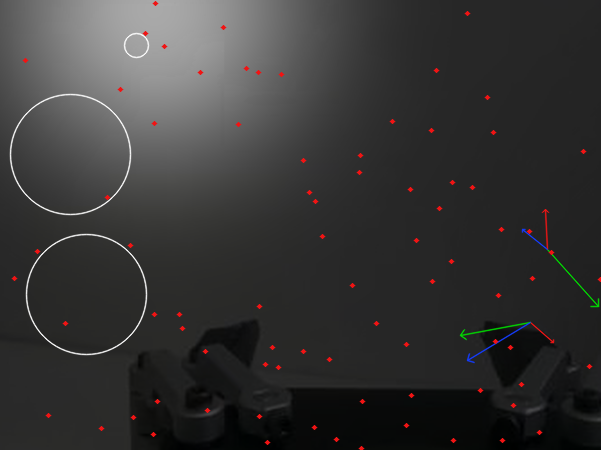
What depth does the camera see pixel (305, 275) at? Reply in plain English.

61.1 centimeters, roughly.

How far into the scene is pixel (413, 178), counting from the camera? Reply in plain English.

About 57.3 centimeters from the camera.

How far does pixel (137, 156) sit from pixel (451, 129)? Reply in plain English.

Around 31.3 centimeters.

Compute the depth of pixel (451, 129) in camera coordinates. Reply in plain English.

Roughly 55.7 centimeters from the viewpoint.

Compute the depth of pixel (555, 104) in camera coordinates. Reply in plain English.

Roughly 53.8 centimeters from the viewpoint.

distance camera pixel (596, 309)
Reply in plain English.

Around 58.7 centimeters.

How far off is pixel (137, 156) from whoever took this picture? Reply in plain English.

Its depth is about 60.1 centimeters.

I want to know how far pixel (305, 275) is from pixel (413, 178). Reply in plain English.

Roughly 14.9 centimeters.

